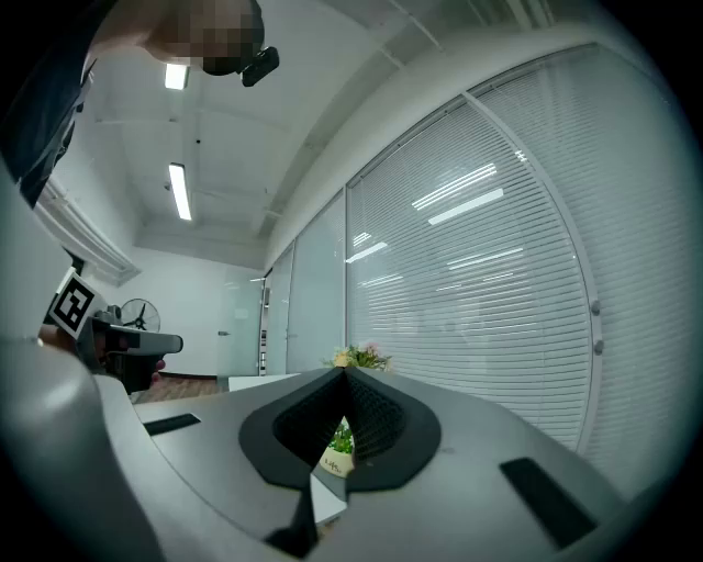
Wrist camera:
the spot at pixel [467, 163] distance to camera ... 21 inches
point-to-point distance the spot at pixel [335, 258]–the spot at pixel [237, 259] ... 109 inches
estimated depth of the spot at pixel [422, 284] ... 26 inches
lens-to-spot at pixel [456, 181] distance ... 23 inches
